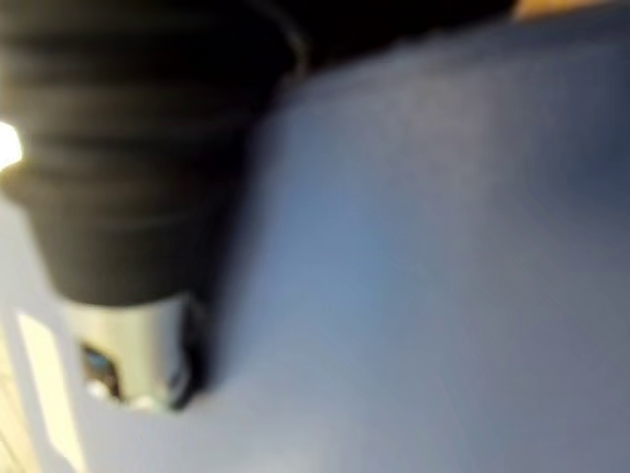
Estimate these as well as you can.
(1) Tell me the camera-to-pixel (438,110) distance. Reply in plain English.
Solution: Pixel (438,110) sits about 133 mm away.
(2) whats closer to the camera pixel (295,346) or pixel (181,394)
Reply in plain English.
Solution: Pretty sure it's pixel (295,346).
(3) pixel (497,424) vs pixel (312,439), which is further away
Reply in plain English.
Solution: That's pixel (312,439).
